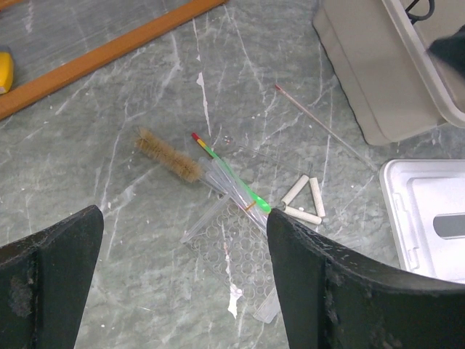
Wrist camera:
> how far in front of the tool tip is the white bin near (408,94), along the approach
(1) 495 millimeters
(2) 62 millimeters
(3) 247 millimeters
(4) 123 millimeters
3
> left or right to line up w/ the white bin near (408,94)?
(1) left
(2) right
2
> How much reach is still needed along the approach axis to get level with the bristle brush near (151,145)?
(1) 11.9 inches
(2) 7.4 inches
2
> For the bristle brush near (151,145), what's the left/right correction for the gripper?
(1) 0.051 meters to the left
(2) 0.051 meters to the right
1
